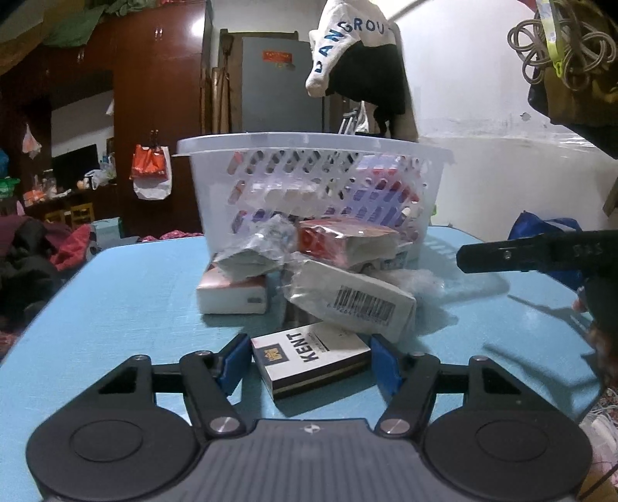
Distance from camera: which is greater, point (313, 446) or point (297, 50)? Point (297, 50)
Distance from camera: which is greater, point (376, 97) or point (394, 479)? Point (376, 97)
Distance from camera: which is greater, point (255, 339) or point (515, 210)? Point (515, 210)
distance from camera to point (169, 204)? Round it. 209 cm
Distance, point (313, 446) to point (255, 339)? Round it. 10 cm
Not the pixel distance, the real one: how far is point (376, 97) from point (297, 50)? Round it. 164 cm
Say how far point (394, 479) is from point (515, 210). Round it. 91 cm
